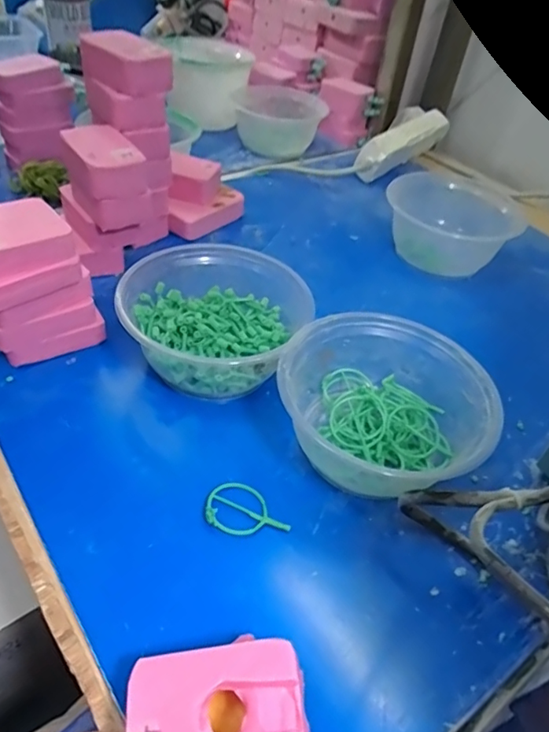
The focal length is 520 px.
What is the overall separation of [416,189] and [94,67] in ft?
1.070

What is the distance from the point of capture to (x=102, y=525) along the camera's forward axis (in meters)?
0.297

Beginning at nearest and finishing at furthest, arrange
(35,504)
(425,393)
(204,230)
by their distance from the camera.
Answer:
(35,504) → (425,393) → (204,230)

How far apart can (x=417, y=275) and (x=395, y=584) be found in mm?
330

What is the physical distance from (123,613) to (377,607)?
13.4 centimetres

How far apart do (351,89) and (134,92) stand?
17.21 inches

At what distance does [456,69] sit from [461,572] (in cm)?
66.8

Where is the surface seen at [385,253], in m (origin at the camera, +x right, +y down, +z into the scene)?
(0.118, -0.120, 0.556)

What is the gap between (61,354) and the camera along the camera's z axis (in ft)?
1.273

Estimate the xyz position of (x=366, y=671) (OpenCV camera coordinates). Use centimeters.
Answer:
(4.5, 15.2, 26.0)

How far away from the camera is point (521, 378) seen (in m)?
0.430

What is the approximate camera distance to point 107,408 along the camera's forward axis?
368 mm

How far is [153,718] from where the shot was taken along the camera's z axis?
209 millimetres

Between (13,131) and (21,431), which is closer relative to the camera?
(21,431)

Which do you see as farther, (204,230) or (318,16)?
(318,16)

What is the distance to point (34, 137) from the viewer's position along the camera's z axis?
58.6 cm

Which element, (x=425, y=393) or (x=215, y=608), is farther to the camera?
(x=425, y=393)

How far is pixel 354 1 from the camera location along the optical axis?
73.9 cm

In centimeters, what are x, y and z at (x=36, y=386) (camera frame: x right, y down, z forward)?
(-16.8, 1.4, 36.9)

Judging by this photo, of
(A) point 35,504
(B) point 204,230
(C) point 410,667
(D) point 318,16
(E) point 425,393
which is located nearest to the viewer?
(C) point 410,667

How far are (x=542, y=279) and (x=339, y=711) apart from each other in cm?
46.2

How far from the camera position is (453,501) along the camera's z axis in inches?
10.45

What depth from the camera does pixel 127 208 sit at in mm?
419
